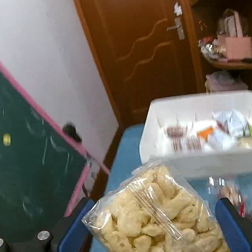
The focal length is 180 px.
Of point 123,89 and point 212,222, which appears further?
point 123,89

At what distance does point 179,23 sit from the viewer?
48.39 inches

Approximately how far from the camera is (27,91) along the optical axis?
828 millimetres

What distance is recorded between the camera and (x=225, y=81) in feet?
3.669

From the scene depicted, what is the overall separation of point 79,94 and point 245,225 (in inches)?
52.56

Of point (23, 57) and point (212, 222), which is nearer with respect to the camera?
point (212, 222)

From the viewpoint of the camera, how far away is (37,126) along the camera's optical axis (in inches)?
24.79

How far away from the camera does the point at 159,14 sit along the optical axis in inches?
48.22

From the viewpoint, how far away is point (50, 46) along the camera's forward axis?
101.5 centimetres

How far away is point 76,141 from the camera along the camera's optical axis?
0.751m

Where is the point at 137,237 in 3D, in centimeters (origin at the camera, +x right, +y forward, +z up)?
(0.5, 8.1, -6.0)

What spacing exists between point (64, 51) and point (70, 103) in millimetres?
395

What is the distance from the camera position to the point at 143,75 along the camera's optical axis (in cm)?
157.3

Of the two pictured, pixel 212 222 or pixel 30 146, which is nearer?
pixel 212 222

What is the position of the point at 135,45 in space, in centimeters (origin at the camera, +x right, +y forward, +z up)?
(5.8, 143.2, 70.7)

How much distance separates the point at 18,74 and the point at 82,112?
2.034 ft

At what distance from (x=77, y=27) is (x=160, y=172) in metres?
1.581

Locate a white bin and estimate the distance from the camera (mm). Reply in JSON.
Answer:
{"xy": [208, 137], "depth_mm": 410}
